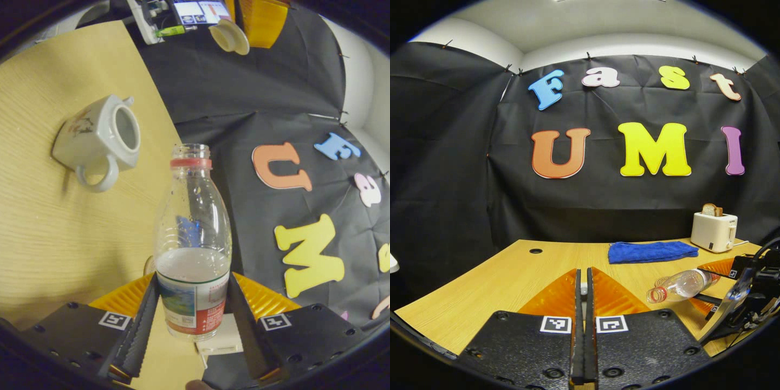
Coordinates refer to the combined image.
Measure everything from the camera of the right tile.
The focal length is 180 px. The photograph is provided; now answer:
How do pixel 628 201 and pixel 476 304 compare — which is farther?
pixel 628 201

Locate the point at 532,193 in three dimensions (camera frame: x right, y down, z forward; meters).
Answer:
(-0.251, -0.008, 0.805)

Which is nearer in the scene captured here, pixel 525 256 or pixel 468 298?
pixel 468 298

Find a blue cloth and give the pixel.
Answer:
(652,252)

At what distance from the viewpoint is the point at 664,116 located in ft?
2.386

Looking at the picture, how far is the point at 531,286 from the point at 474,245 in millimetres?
555

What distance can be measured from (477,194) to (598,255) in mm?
682

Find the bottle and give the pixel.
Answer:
(681, 285)

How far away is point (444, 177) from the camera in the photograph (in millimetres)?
598

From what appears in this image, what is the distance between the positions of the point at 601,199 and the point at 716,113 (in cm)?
86.6

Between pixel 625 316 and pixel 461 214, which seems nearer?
pixel 625 316

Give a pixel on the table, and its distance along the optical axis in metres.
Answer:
[500,281], 0.375 metres

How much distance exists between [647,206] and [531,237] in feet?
1.923

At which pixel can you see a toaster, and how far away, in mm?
(714, 231), 503 mm

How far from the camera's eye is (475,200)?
75.7 centimetres

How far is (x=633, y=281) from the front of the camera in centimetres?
40.2

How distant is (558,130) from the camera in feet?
2.727

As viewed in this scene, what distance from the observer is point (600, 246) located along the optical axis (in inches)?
27.94

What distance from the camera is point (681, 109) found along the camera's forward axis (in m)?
0.708

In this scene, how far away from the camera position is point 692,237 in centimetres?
65.1

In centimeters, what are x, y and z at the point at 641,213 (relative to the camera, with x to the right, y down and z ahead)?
(24.5, 9.2, 72.3)
